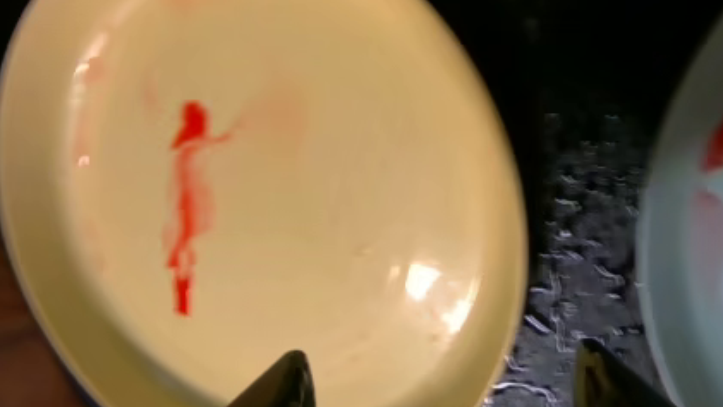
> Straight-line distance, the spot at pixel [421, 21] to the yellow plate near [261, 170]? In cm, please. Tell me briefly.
Straight line: 7.0 cm.
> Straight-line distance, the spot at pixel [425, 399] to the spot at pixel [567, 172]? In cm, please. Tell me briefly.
Straight line: 8.3 cm.
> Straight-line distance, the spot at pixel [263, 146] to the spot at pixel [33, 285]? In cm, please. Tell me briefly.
Straight line: 10.9 cm.
